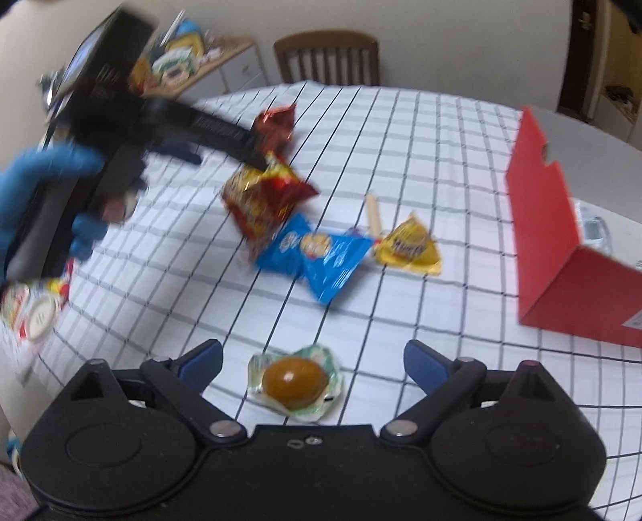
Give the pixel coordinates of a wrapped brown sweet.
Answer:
(295, 381)

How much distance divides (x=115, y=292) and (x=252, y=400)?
0.759ft

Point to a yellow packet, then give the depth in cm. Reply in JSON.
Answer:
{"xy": [409, 245], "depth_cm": 24.3}

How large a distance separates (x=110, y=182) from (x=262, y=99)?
0.47 m

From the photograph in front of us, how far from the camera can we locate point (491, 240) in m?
0.26

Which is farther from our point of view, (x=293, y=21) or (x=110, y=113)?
(x=293, y=21)

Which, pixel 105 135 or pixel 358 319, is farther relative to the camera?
pixel 358 319

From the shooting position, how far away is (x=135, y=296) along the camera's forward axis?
300mm

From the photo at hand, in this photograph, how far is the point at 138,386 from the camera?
0.249ft

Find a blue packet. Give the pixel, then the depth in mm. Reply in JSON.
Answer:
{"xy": [321, 257], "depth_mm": 246}

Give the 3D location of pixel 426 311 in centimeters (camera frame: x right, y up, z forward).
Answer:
(9.3, -3.1, 23.6)

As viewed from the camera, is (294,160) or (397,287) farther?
(294,160)

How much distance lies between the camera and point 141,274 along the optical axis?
31.6 centimetres

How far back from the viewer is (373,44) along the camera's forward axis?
78.0 cm

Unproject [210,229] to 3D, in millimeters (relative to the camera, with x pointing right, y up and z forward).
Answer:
(-124, 52, 337)

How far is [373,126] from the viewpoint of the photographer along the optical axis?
0.41 m

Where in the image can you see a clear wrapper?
(594, 229)

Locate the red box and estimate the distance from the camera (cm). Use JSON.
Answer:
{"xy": [562, 225], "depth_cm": 14.9}

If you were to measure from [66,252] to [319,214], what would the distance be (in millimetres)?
247

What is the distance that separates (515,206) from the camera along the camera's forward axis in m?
0.26

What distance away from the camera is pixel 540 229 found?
189 millimetres

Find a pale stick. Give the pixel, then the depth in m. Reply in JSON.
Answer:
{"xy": [375, 213], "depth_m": 0.297}

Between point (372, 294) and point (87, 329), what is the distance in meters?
0.34
